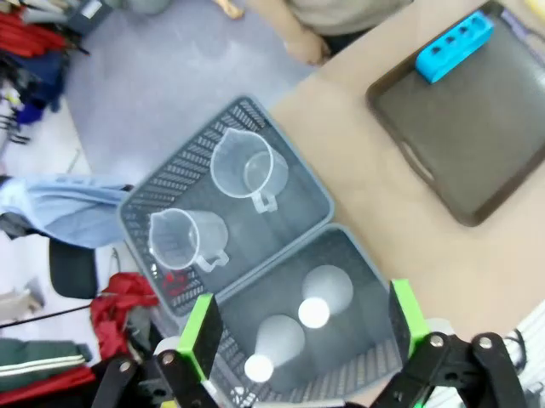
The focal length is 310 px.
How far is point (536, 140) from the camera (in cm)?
39.9
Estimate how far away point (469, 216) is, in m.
0.434
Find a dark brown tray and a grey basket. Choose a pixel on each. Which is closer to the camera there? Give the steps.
Dark brown tray: pixel (468, 131), depth ≈ 44.0 cm
Grey basket: pixel (182, 184), depth ≈ 55.3 cm
Comparison: 44.0 < 55.3
Closer: dark brown tray
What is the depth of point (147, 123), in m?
1.729
